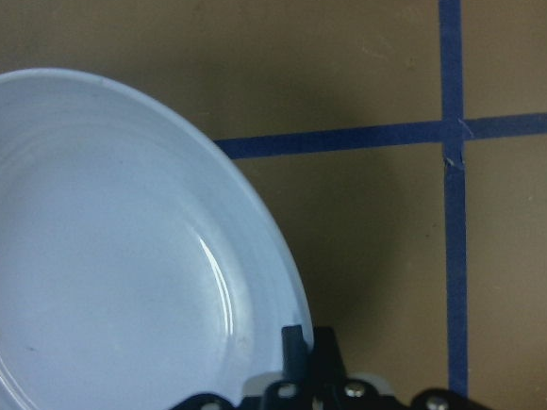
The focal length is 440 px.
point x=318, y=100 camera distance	0.204 meters
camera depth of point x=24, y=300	0.196 meters
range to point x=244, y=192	0.164 meters
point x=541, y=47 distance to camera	0.194 meters
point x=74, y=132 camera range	0.167 meters
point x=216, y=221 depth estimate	0.175 meters
